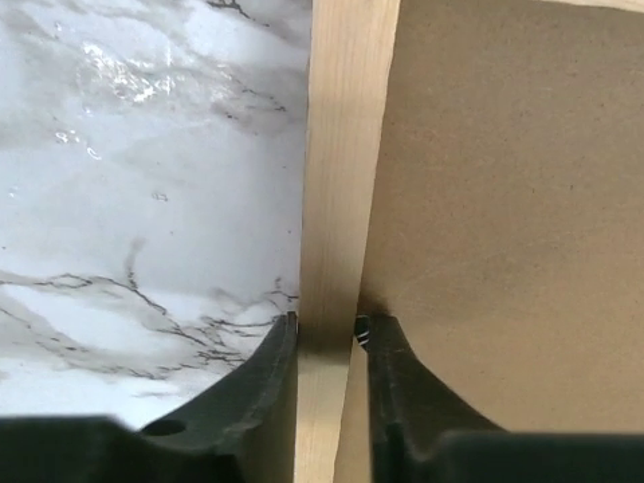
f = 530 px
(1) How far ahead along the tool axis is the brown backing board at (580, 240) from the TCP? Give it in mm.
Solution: 11
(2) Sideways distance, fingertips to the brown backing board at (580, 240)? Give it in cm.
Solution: right 6.3
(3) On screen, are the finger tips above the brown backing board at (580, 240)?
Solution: no
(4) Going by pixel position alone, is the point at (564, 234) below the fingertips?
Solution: no
